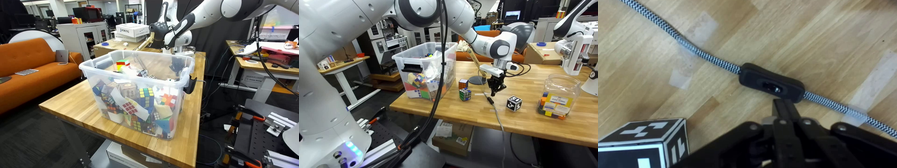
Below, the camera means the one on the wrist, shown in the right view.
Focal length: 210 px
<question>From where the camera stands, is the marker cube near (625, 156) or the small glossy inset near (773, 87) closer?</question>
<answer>The marker cube.</answer>
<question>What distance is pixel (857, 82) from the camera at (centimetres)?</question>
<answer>Approx. 19.6 centimetres.</answer>
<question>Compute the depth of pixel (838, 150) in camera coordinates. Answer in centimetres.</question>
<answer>Approx. 9.3 centimetres.</answer>
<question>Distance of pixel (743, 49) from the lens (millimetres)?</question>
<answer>Approx. 190 millimetres.</answer>
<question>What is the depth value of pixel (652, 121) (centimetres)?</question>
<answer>Approx. 18.9 centimetres.</answer>
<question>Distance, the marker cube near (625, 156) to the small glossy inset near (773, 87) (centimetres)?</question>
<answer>Approx. 12.1 centimetres.</answer>
